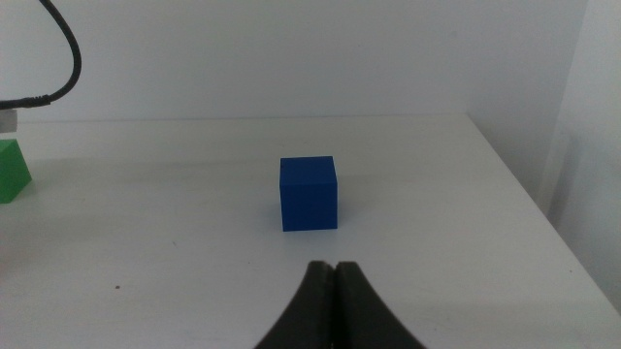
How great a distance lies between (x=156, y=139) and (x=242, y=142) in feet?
0.40

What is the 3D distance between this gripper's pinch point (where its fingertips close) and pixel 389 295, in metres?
0.23

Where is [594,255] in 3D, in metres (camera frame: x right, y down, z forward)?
(0.383, 0.104, 0.580)

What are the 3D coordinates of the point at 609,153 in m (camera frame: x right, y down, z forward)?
(0.378, -0.029, 0.543)

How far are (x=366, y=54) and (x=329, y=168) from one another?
0.28 meters

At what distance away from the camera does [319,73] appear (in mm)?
628

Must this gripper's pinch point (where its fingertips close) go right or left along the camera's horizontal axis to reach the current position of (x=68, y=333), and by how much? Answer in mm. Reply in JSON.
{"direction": "left", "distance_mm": 173}

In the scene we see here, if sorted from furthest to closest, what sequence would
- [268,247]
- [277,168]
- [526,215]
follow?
[277,168] > [526,215] > [268,247]

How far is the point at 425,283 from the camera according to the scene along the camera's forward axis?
0.34 metres

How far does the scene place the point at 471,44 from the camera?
0.61m

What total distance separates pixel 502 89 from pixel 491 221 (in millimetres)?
304

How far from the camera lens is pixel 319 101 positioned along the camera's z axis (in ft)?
2.13

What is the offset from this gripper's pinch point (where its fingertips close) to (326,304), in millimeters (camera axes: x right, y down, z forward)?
(-3, -6, -28)

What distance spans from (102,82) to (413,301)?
53.9cm

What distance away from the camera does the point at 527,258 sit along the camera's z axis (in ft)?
1.19

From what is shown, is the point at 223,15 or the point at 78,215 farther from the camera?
the point at 223,15

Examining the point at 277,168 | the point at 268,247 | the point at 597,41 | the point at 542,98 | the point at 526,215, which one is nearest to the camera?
the point at 268,247

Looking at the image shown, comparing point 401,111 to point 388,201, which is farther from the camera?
point 401,111

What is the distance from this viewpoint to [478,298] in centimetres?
32.5

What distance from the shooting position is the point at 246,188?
0.48 meters

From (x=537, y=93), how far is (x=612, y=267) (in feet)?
0.84

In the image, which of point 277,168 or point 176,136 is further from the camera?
point 176,136

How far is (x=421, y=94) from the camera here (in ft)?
2.10

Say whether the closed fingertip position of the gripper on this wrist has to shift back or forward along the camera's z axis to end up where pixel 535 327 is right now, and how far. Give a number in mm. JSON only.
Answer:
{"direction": "forward", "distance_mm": 182}

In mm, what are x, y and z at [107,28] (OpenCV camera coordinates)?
(-269, -203, 603)

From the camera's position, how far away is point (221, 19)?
59.6 cm

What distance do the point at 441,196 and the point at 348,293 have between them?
378mm
